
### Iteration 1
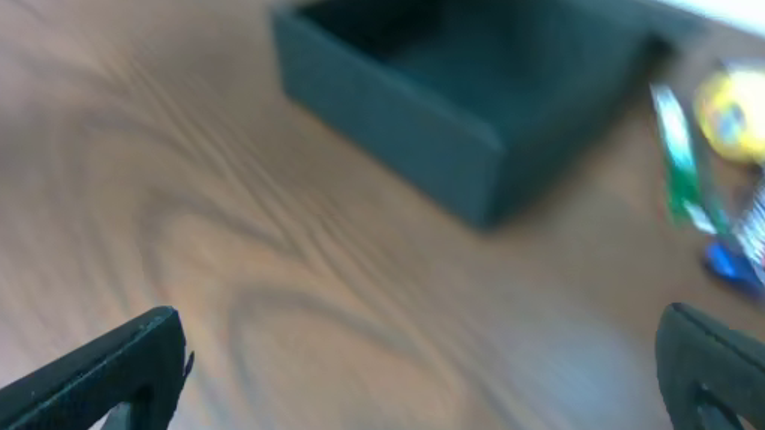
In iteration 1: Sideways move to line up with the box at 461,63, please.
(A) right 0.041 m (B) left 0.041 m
(A) right 0.041 m

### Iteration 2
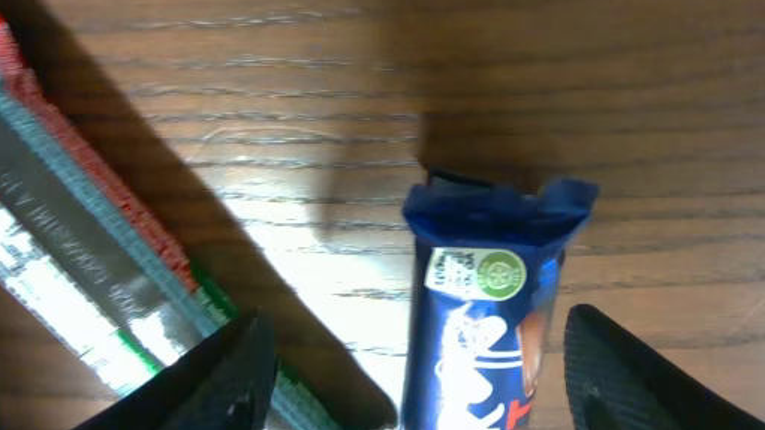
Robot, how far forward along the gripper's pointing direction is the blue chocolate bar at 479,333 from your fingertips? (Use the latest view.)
0.006 m.
